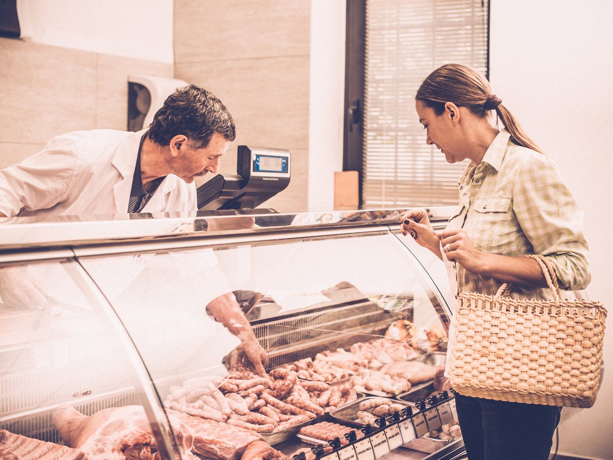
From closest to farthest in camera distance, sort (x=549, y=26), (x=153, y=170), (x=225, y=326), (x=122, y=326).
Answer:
(x=122, y=326), (x=225, y=326), (x=153, y=170), (x=549, y=26)

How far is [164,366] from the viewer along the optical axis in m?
1.51

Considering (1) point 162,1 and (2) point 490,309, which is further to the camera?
(1) point 162,1

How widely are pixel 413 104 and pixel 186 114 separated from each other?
2.23 metres

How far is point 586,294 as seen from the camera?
2855mm

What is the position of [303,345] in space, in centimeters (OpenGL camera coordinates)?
(-1, -41, -198)

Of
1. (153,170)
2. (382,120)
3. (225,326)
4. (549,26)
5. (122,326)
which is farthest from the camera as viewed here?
(382,120)

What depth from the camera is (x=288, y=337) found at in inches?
76.0

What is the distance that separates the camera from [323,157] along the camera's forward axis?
385 cm

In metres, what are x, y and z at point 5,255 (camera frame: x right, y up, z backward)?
(-0.56, -0.05, -1.03)

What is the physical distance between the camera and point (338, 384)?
6.11 feet

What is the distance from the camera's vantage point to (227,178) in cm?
240

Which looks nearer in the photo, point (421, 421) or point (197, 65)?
point (421, 421)

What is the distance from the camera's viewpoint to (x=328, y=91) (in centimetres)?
387

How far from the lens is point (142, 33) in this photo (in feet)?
12.7

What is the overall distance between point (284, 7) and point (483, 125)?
2601mm

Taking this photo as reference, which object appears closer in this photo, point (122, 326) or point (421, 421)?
point (122, 326)

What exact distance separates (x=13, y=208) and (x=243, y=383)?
36.0 inches

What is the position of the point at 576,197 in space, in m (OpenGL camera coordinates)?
(1.53, 0.19, -3.20)

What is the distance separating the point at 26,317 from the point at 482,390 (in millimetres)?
1085

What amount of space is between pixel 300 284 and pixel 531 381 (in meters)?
0.87

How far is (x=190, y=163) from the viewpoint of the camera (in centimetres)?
202

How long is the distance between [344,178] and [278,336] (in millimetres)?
2148
